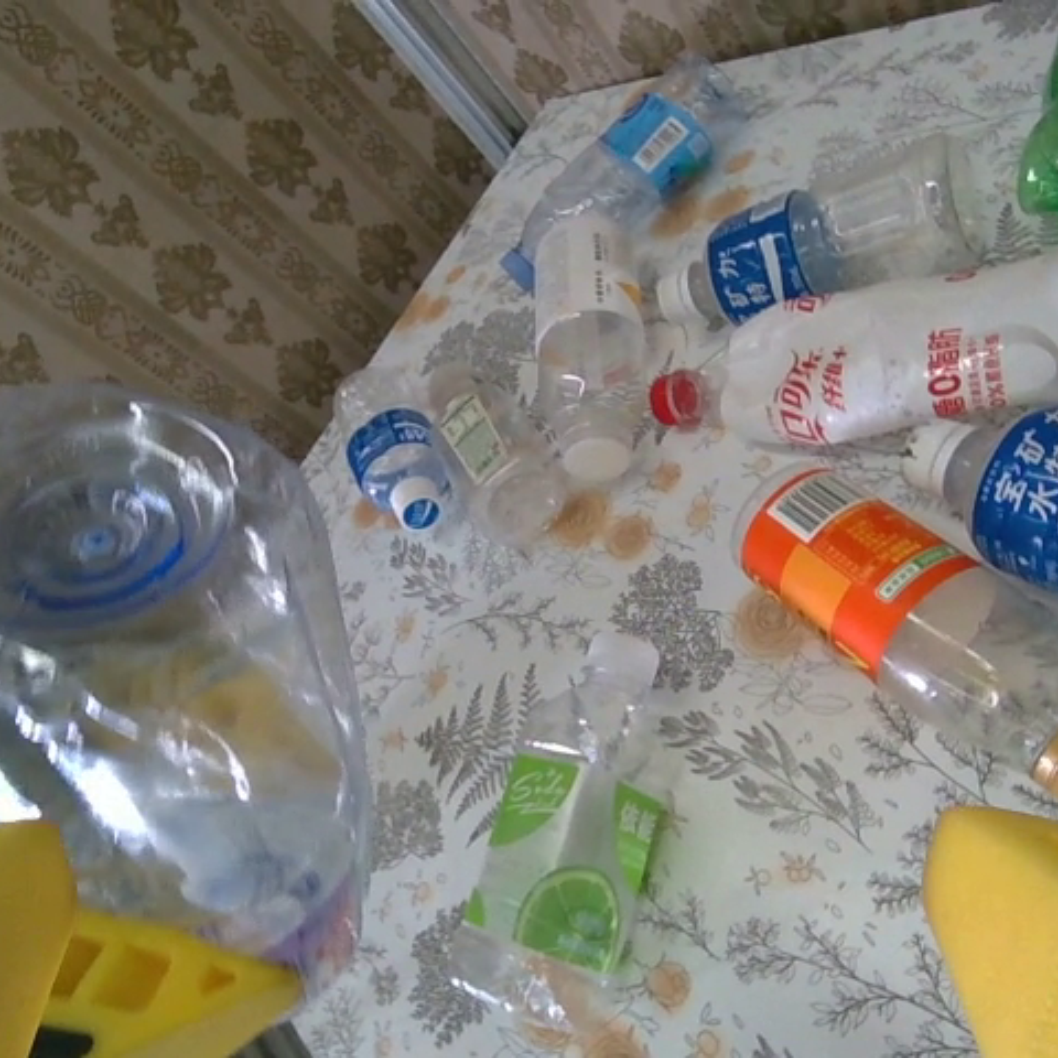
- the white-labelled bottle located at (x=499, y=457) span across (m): 0.060
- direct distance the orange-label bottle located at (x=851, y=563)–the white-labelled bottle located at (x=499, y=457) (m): 0.225
